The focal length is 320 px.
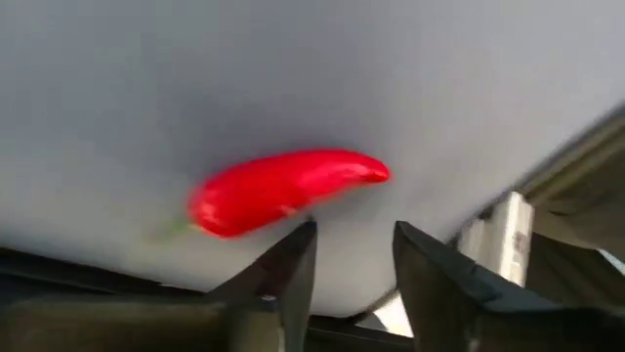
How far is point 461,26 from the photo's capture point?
0.251 ft

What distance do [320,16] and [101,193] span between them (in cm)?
7.5

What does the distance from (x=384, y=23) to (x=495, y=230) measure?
0.311 feet

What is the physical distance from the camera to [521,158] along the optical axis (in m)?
0.115

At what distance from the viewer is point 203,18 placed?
0.211 feet

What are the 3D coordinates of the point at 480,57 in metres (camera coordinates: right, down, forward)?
(0.044, -0.032, 0.083)

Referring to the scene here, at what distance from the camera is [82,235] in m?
0.096

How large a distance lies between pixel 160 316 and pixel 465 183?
0.111 m

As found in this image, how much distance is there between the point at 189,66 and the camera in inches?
2.75

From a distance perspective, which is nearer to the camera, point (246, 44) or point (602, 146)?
point (246, 44)

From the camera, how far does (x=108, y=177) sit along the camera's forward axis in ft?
0.277

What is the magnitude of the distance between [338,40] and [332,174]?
3.4cm

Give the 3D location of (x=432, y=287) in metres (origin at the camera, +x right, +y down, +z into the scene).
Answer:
(0.027, 0.025, 0.072)

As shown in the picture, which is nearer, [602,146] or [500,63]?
[500,63]

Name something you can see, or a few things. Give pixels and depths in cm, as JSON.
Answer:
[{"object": "red chili", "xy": [283, 189], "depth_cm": 8.7}]

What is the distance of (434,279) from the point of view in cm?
7.1

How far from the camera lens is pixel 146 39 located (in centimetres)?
6.5

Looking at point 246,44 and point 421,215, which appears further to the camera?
point 421,215
